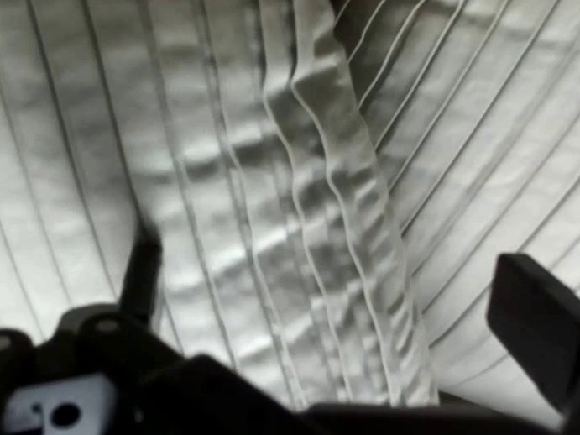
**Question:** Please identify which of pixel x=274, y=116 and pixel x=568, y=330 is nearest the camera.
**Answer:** pixel x=568, y=330

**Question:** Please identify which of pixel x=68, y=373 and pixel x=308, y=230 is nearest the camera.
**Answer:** pixel x=68, y=373

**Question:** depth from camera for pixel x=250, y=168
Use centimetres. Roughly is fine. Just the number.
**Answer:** 17

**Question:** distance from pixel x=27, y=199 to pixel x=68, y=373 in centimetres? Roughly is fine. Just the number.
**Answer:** 7

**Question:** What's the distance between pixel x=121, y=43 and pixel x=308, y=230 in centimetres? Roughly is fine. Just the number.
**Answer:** 7

